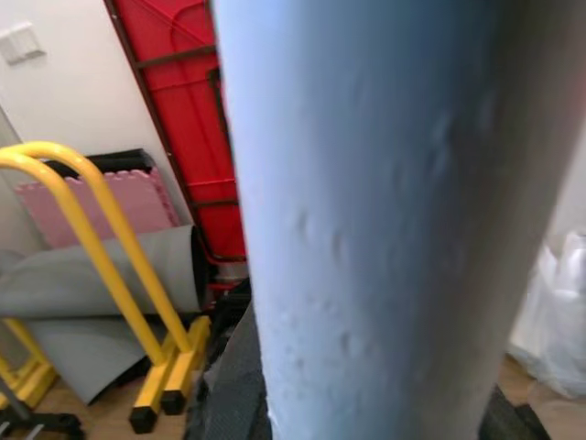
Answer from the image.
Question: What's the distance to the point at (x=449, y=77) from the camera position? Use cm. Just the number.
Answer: 3.9

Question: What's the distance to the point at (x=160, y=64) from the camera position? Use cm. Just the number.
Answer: 90.0

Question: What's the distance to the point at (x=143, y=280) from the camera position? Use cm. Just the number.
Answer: 92.9

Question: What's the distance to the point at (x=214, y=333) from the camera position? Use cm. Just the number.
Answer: 81.4

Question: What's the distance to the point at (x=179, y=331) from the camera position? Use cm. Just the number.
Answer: 101.1

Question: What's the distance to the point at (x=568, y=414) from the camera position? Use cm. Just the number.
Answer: 76.5

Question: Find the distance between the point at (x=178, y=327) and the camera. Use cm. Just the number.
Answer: 100.5

